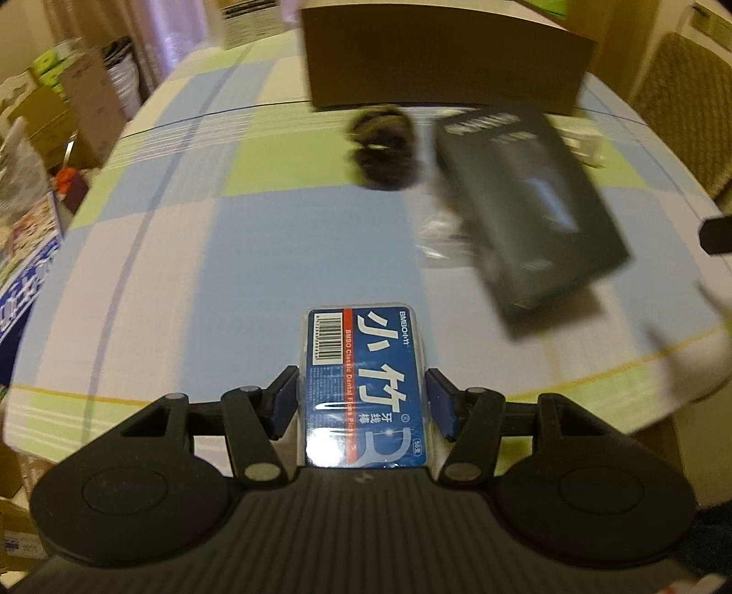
Which is closer: the point at (440, 394), the point at (229, 14)?
Answer: The point at (440, 394).
How far away does the point at (352, 404) sit from the point where this was shot? Roughly is fine.
Answer: 0.13 m.
Tell me the distance from the camera to the point at (384, 111). Roughly is fine.
Answer: 0.23 m.
Tell me the distance between the point at (295, 157) and the point at (384, 111). Roughly is fine.
Answer: 0.10 m.
Say which is more distant from the camera: the point at (295, 157) or the point at (116, 409).
Answer: The point at (295, 157).
From the camera, how far is the point at (192, 73)? Roughly is fine.
Answer: 0.44 m.
